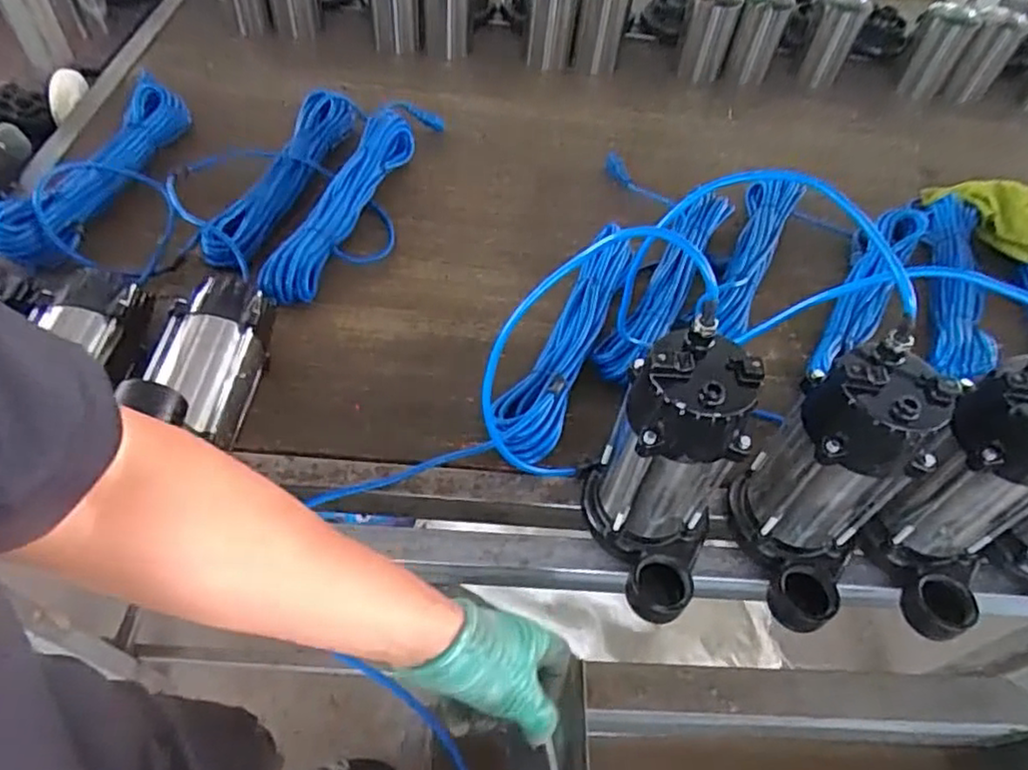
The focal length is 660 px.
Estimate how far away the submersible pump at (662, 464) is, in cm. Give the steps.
Edge pixels: (737, 343), (633, 610)
Actual span ≈ 24.6 cm
Span in the image = √((737 − 633)² + (610 − 343)²) = 287 px
Distance from the camera = focal length × actual span ÷ span in the image = 660 × 24.6 ÷ 287 = 56.6 cm
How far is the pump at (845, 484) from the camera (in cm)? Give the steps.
Edge pixels: (926, 362), (768, 607)
Actual span ≈ 25.3 cm
Span in the image = √((926 − 768)² + (607 − 362)²) = 292 px
Distance from the camera = focal length × actual span ÷ span in the image = 660 × 25.3 ÷ 292 = 57.2 cm
